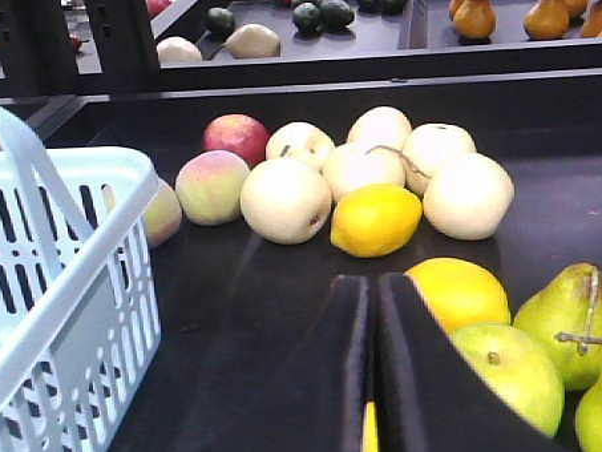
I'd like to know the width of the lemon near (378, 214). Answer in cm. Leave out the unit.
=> 7.9
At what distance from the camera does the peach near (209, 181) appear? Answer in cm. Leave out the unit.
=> 65.2
